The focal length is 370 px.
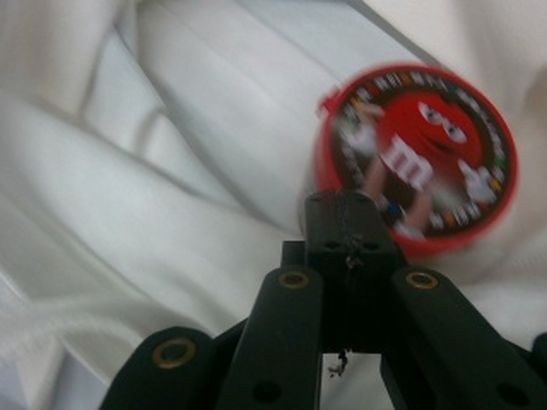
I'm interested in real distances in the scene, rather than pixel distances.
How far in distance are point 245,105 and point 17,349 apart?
0.150m

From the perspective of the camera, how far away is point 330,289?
0.261 feet

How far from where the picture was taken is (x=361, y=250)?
3.09 inches

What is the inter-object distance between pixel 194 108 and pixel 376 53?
111 mm

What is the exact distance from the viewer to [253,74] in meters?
0.207

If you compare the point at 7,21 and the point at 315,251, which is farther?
the point at 7,21

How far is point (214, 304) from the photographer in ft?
0.448

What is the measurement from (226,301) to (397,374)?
78mm

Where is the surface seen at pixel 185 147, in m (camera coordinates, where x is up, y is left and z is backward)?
(0.024, 0.036, -0.157)

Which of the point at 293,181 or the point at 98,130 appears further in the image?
the point at 293,181

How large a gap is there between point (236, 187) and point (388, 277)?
12.2cm

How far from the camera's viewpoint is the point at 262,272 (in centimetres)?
13.9

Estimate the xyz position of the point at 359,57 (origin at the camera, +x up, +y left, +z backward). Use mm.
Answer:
(87, -51, -215)

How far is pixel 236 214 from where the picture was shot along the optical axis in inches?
5.49

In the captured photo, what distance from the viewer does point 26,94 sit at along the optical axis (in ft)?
0.483

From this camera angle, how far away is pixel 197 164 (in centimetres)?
15.5

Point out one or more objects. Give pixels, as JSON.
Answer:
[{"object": "blurred round red-lidded candy tub", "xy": [416, 154]}]

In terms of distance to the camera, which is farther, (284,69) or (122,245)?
(284,69)
